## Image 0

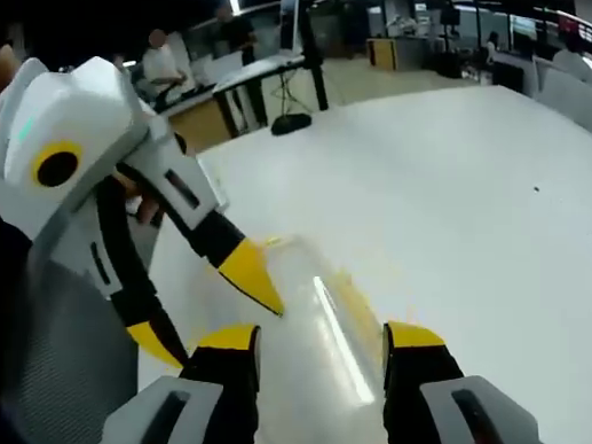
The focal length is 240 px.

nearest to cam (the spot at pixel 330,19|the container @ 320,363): The container @ 320,363.
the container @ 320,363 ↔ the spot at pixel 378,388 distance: 52 millimeters.
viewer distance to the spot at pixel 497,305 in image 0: 158 millimeters.
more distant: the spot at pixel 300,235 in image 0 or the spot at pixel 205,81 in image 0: The spot at pixel 205,81 in image 0.
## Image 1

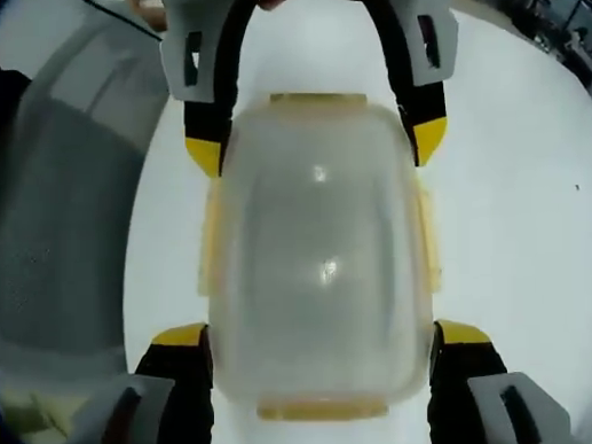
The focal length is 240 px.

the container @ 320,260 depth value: 134 millimeters.
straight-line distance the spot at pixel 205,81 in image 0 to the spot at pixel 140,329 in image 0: 2317 millimeters.
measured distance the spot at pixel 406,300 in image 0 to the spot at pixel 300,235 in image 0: 144 millimeters.
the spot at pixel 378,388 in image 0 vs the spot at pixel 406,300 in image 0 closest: The spot at pixel 378,388 in image 0.
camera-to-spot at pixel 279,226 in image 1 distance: 140 millimeters.
